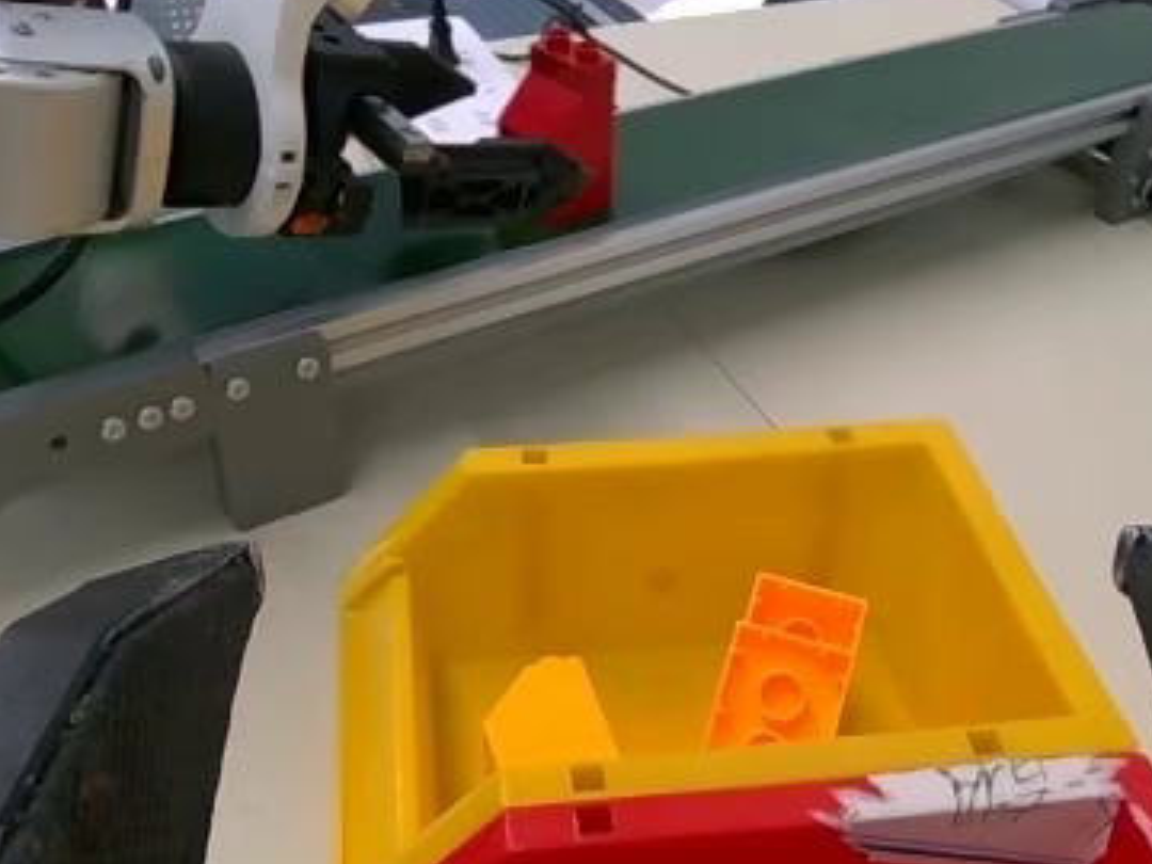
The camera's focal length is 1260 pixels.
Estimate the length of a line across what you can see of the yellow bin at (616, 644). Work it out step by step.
Physical size ≈ 17.7 cm
Edge pixels: (342, 710), (1017, 548)
Size in the image = sqrt((1017 - 342)^2 + (710 - 548)^2) = 694 px
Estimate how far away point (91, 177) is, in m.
0.34
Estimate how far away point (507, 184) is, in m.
0.40
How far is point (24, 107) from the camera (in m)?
0.32
